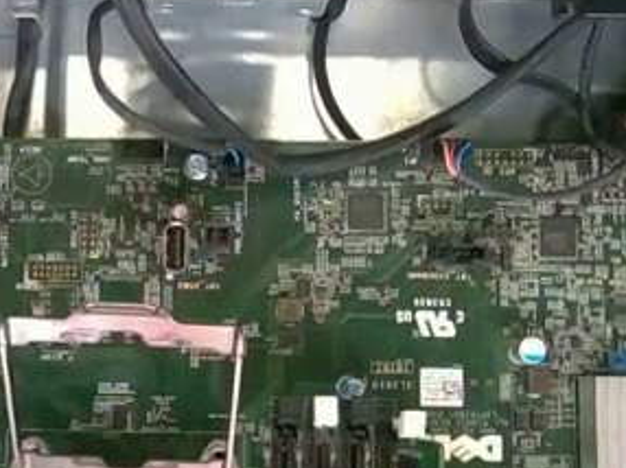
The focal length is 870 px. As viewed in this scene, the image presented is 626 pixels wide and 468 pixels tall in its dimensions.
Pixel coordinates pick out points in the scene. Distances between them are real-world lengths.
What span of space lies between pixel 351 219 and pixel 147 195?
0.204ft

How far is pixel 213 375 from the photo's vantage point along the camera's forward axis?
0.842 feet

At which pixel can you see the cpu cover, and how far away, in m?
(119,335), 0.252 m

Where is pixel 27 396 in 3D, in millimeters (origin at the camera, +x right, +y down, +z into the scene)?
(-85, 48, 247)

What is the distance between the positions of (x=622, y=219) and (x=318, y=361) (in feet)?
0.34

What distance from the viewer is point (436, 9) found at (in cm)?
30.1

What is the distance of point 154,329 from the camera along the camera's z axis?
0.832 ft

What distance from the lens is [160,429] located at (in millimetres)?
252

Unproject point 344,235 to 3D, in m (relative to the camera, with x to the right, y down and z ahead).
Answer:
(0.009, 0.001, 0.270)

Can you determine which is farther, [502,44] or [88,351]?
[502,44]

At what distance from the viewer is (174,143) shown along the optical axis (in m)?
0.27

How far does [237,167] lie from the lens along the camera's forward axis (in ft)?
0.83

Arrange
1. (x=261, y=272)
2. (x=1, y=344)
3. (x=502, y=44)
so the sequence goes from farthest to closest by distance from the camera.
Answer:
(x=502, y=44), (x=261, y=272), (x=1, y=344)

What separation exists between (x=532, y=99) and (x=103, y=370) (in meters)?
0.16

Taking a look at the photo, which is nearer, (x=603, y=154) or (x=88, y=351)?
(x=88, y=351)

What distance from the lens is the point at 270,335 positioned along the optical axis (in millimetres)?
261

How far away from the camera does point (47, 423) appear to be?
0.810 feet

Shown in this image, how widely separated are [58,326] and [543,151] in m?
0.16
